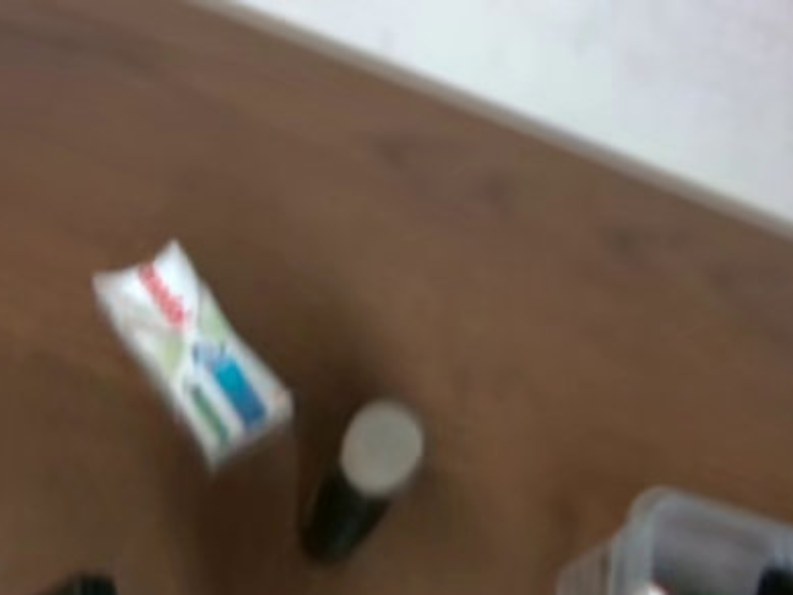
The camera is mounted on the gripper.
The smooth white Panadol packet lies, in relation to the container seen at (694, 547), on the left side of it in the image.
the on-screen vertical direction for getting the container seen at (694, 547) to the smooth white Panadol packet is up
